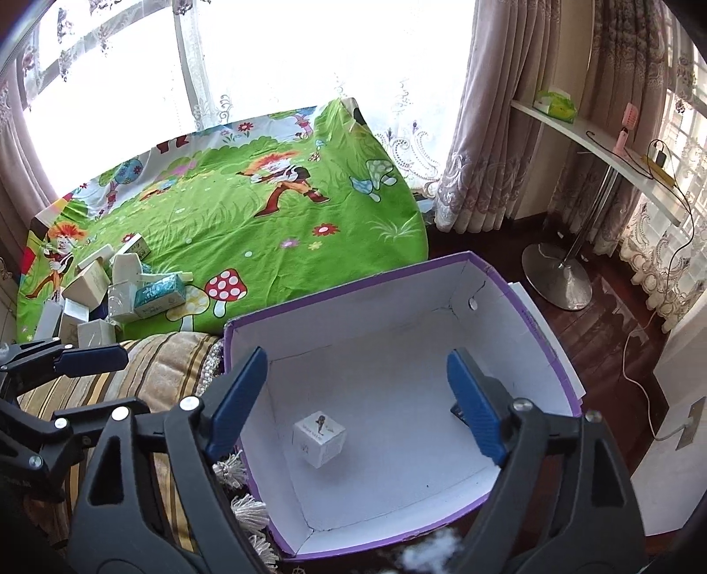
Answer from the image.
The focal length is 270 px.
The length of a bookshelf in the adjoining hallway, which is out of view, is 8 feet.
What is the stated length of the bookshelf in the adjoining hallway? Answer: The bookshelf is 8 feet long.
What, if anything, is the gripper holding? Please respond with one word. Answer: Nothing
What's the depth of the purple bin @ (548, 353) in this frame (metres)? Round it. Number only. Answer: 0.22
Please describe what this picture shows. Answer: The picture shows a robotic gripper with blue-padded fingers above an open white container with a purple rim, in a curtained room with a green cartoon-patterned cloth and several small boxes.
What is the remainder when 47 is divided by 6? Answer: The remainder is 5.
